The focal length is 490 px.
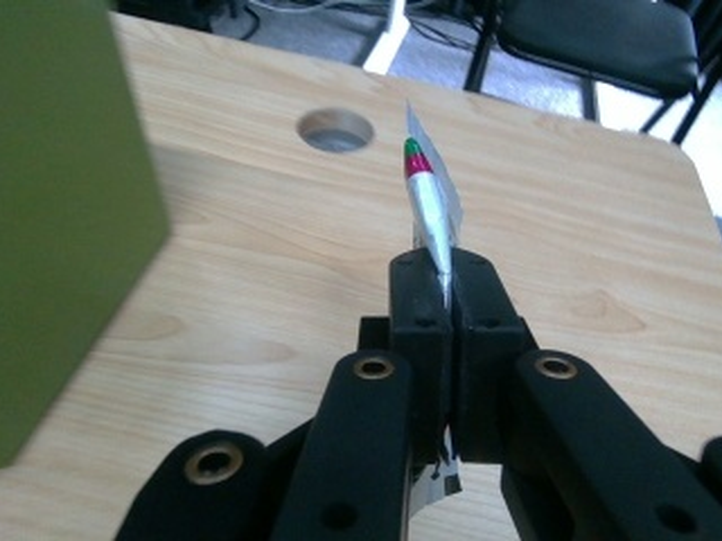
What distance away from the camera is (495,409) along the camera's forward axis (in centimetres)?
8.0

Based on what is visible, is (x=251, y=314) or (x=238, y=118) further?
(x=238, y=118)

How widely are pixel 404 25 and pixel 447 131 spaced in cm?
164.9

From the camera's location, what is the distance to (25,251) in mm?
158

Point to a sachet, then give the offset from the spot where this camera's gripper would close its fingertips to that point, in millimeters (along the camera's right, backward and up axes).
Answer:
(429, 208), offset (1, 0, 21)

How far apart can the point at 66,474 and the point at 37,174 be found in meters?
0.10

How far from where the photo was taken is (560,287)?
0.816 ft

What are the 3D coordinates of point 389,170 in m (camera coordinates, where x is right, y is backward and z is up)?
(0.018, -0.298, 0.061)

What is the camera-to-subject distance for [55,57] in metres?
0.15

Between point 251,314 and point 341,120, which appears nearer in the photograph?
point 251,314

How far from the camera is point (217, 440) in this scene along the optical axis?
62 millimetres

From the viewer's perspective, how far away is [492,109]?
353 millimetres

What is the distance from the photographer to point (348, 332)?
0.22 m

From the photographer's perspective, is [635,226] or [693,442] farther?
[635,226]

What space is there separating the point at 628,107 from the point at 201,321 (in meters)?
1.77

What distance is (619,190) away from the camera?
30.6cm

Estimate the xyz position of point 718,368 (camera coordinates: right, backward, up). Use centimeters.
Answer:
(17.2, -22.5, -4.7)

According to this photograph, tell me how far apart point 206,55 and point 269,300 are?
231 mm
